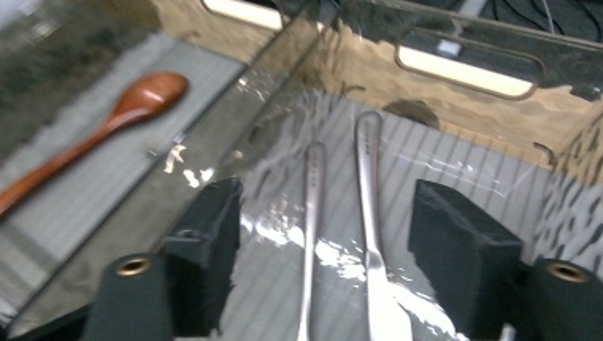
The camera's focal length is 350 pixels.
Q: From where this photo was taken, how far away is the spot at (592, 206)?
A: 151 millimeters
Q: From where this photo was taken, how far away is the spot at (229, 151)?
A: 164 millimeters
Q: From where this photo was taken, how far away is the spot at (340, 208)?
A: 218 millimeters
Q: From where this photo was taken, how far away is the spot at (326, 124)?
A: 256 millimeters
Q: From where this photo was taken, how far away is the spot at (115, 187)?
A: 241 millimeters
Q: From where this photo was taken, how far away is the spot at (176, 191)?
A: 167 millimeters
